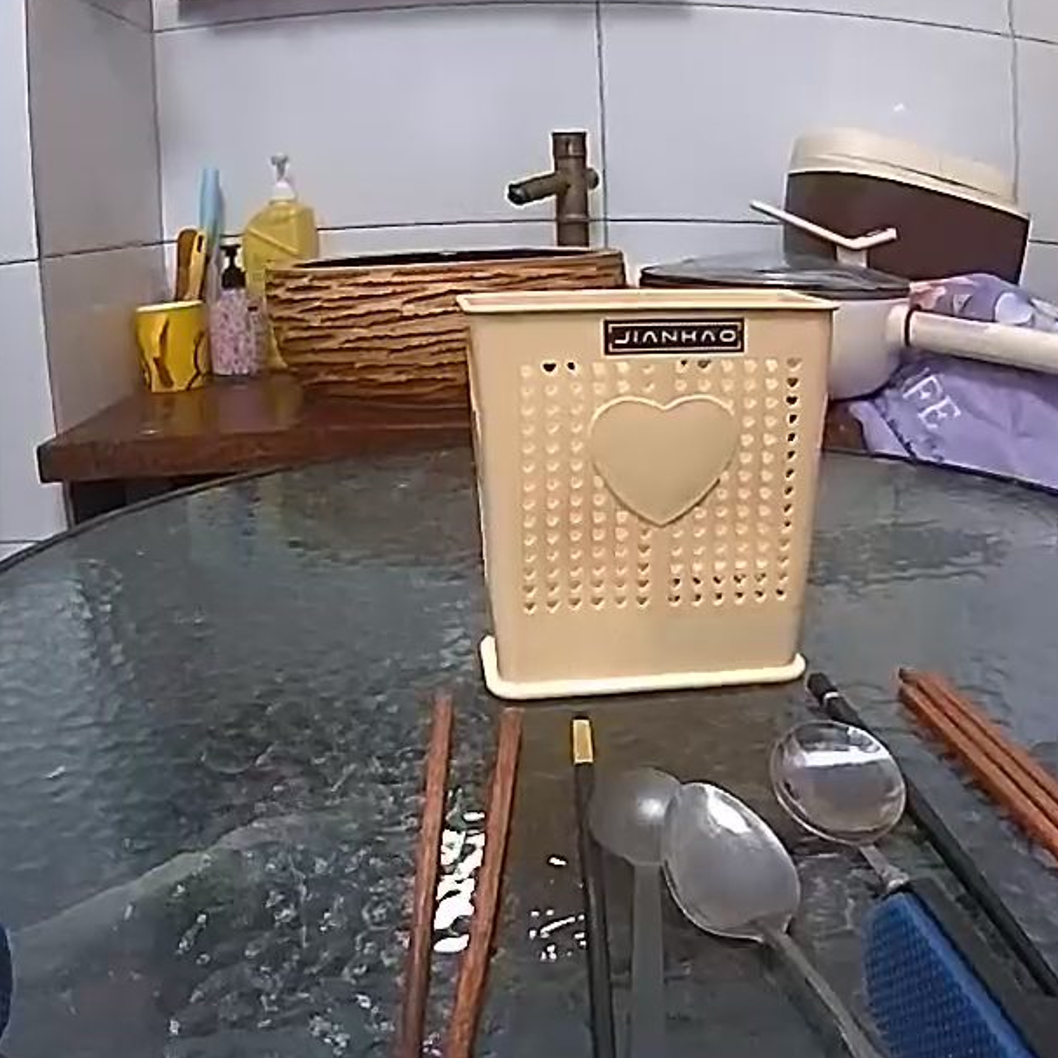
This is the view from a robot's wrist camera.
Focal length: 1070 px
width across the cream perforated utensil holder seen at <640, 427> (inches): 5.2
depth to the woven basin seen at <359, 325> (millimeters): 986
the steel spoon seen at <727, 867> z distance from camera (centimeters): 28.2
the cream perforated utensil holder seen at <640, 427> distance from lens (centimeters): 38.7
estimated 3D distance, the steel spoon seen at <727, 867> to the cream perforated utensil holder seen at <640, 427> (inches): 6.8
